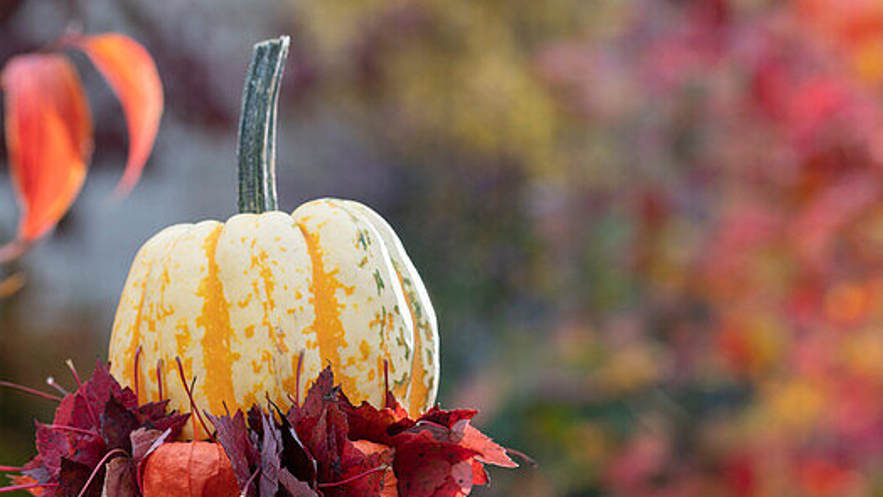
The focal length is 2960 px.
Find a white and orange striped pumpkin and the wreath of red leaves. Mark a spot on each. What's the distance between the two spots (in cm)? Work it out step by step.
White and orange striped pumpkin: pixel (273, 293), depth ≈ 109.6 cm
Wreath of red leaves: pixel (268, 464), depth ≈ 104.2 cm
Difference in the image plane ≈ 6.6 cm
Depth difference = 109.6 - 104.2 = 5.4 cm
Total distance = √(difference in the image plane² + depth difference²) = √(6.6² + 5.4²) = 8.5 cm
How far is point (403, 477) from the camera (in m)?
1.08
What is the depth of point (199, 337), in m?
1.10
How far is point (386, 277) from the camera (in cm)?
111.0
